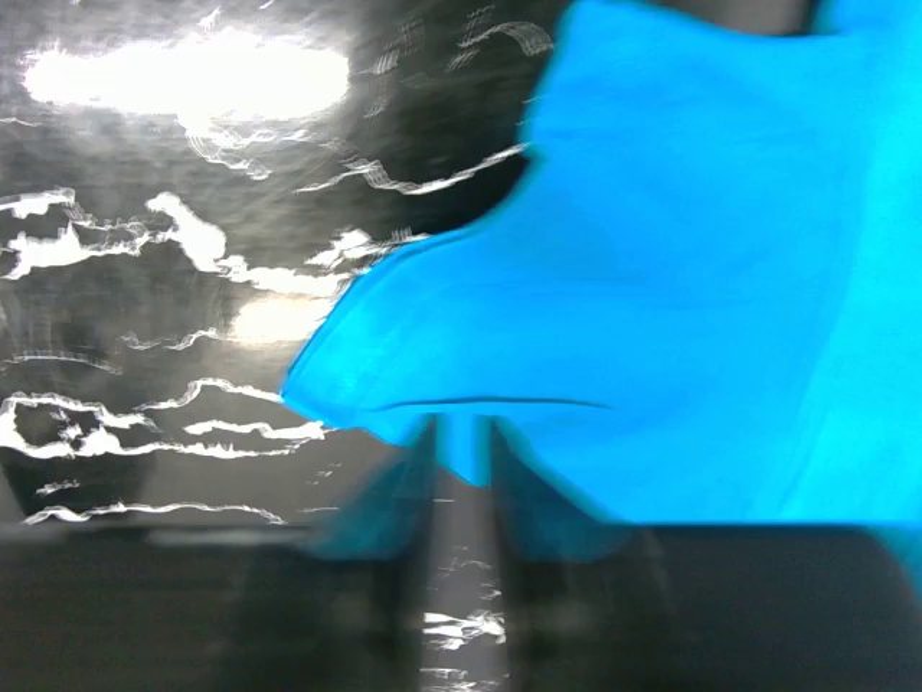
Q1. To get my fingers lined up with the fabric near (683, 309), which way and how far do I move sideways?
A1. 0.071 meters right

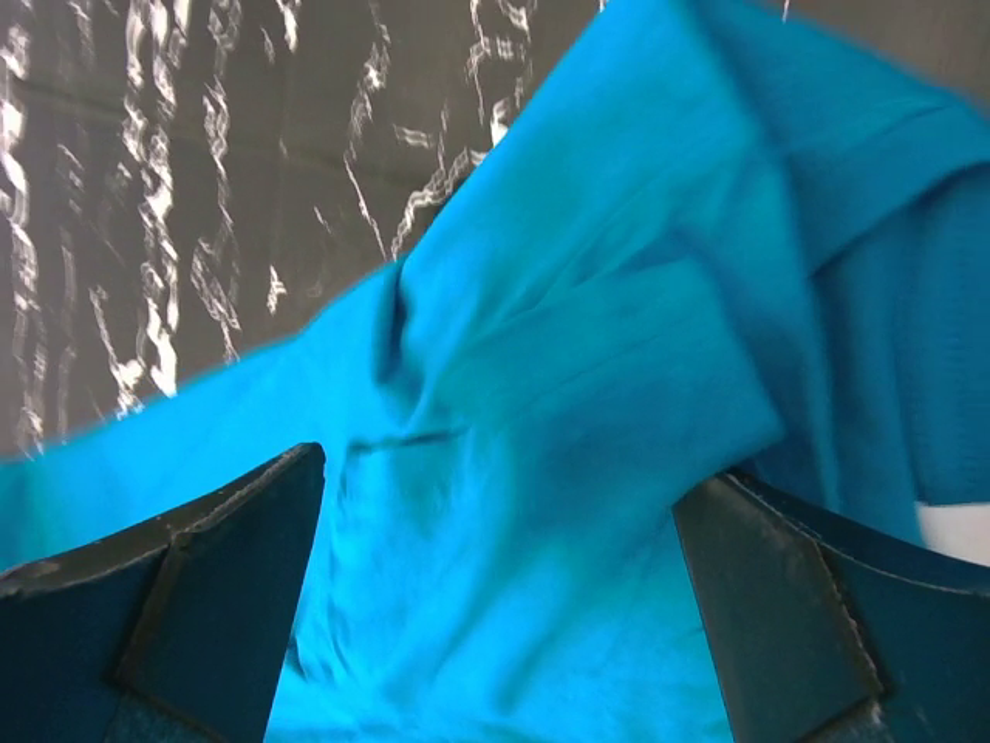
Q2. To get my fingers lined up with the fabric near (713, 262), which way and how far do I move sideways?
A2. 0.047 meters right

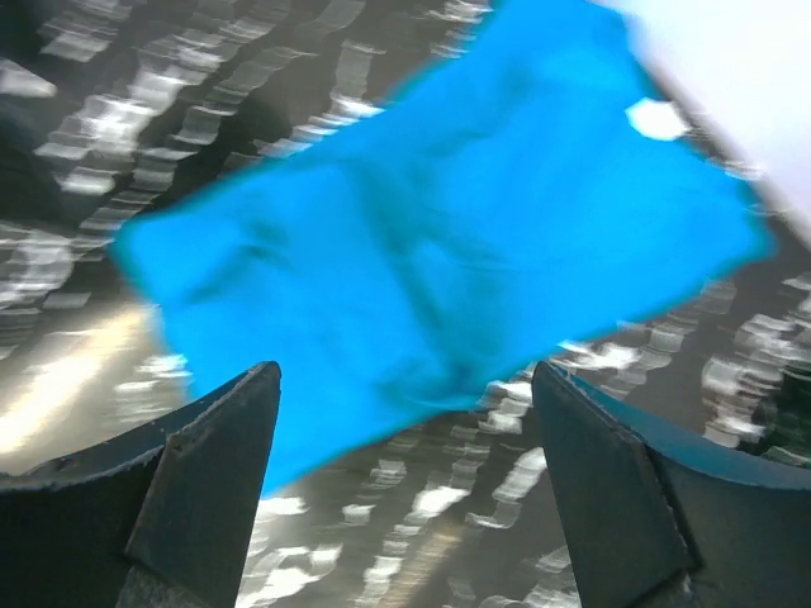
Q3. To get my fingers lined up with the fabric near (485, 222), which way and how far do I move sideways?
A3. 0.052 meters right

